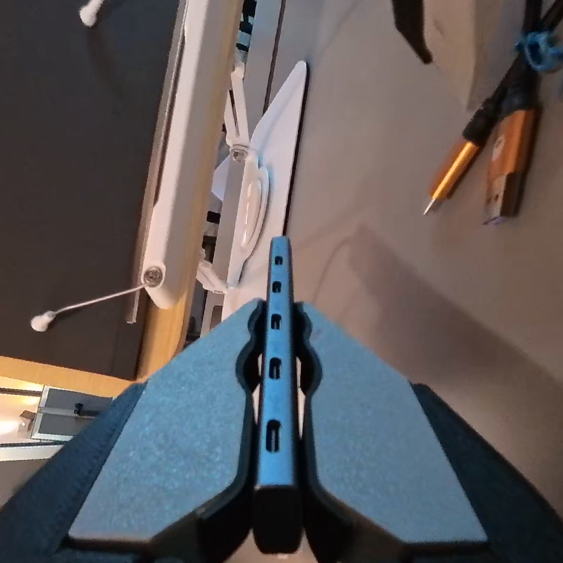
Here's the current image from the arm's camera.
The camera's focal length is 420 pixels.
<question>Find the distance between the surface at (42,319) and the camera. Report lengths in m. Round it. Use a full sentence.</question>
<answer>The surface at (42,319) is at a depth of 0.26 metres.</answer>
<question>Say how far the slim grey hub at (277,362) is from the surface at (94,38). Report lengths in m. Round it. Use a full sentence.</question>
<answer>The real-world distance between the slim grey hub at (277,362) and the surface at (94,38) is approximately 0.30 metres.</answer>
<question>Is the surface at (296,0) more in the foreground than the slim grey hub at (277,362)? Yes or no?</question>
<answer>No</answer>
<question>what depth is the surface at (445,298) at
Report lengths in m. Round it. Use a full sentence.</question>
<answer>The surface at (445,298) appears at a camera distance of 0.15 metres.</answer>
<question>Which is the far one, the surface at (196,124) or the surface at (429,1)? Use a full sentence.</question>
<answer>Of the surface at (196,124) and the surface at (429,1), the more remote from the camera is the surface at (196,124).</answer>
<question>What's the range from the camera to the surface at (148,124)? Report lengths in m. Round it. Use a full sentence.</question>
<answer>Looking through the camera, the surface at (148,124) is about 0.28 metres away.</answer>
